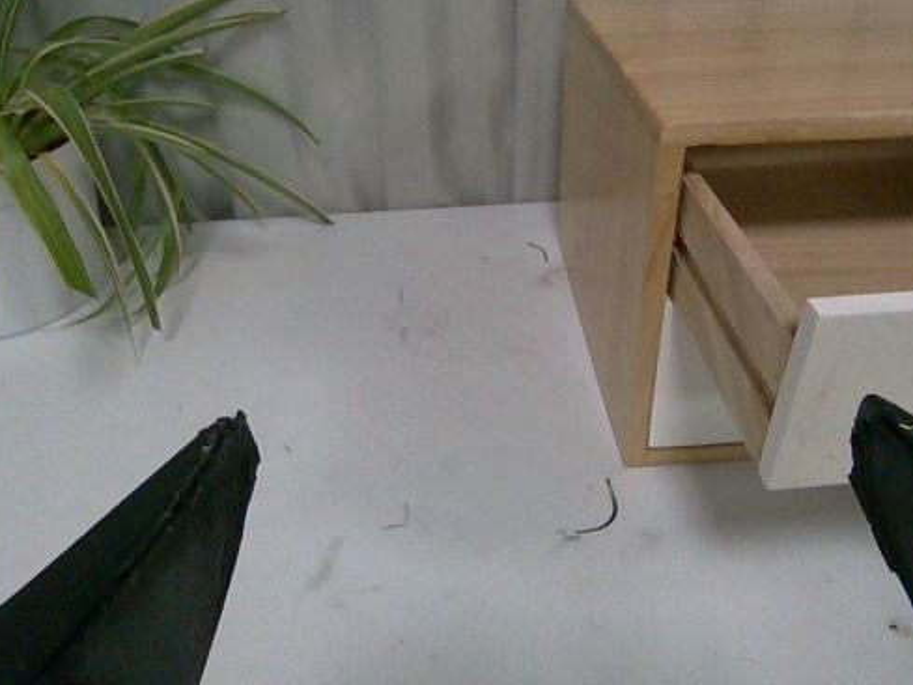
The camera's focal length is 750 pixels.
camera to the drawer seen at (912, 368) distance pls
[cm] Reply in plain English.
By my estimate, the drawer seen at (912, 368) is 22.5 cm from the camera.
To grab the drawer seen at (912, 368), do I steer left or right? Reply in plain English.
In the photo, the drawer seen at (912, 368) is found to the right of the gripper.
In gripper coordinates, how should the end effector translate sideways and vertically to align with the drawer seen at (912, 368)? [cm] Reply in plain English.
The alignment correction needed for the drawer seen at (912, 368) in gripper coordinates is 12.8 cm to the right and 7.5 cm down.
